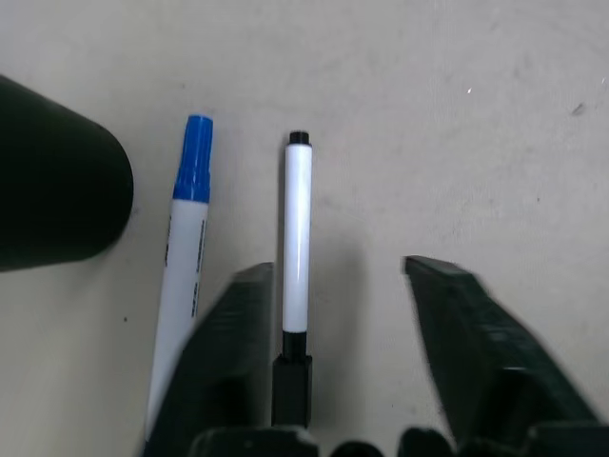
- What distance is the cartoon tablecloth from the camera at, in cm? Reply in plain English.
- This photo doesn't show any cartoon tablecloth.
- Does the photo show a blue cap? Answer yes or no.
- Yes
